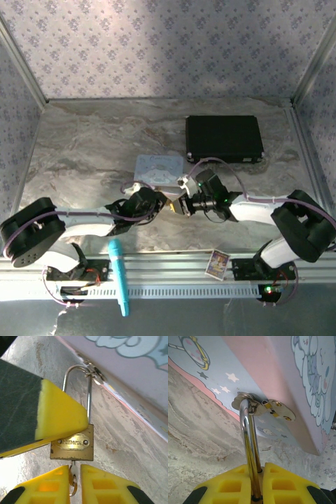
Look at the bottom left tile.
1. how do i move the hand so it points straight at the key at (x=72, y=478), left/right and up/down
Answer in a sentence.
In the wrist camera view, aligning the jaws with the key at (x=72, y=478) takes a move of 0.2 cm left and 0.6 cm down.
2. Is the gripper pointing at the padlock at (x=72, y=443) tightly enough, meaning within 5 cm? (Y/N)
Y
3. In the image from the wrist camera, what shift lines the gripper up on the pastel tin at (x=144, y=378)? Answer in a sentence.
The gripper is lined up with the pastel tin at (x=144, y=378) once it moves 3.0 cm right and 6.3 cm up.
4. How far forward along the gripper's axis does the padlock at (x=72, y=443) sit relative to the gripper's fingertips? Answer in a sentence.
The approach depth from the fingertips to the padlock at (x=72, y=443) is about 0.7 cm.
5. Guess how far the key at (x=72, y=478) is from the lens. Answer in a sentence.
In camera coordinates, the key at (x=72, y=478) has a depth of 9.5 cm.
